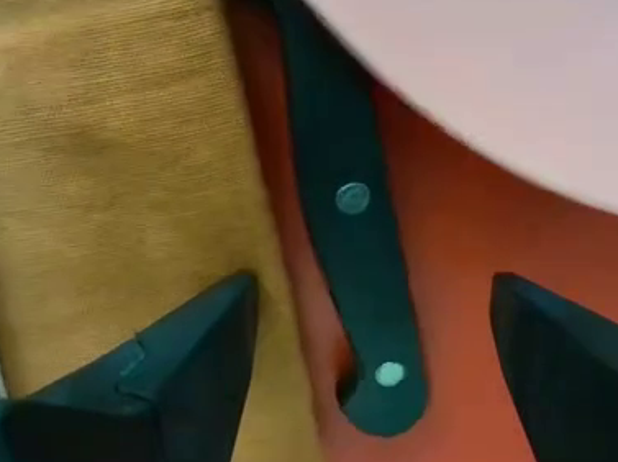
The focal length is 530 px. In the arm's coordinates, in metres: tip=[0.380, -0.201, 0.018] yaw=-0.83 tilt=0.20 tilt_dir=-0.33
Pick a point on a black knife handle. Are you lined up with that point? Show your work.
Black knife handle: at (354, 261)
Going straight down, the gripper lands at: (378, 293)
Gap right in the picture ≈ -0.005 m
Gap up in the picture ≈ 0.007 m
Picture right, in the arm's axes = (cos(yaw), sin(yaw)) = (cos(-0.83), sin(-0.83)) = (0.675, -0.738)
Picture up, in the arm's axes = (-sin(yaw), cos(yaw)) = (0.738, 0.675)
Move = gap right × picture right + gap up × picture up = -0.005 × (0.675, -0.738) + 0.007 × (0.738, 0.675) = (0.002, 0.008) m
New position = tip + move = (0.380, -0.201) + (0.002, 0.008) = (0.382, -0.193) m
Distance to move = √(0.002² + 0.008²) = 0.008 m
Lined up (within 0.02 m)? 0.008 < 0.02, so yes
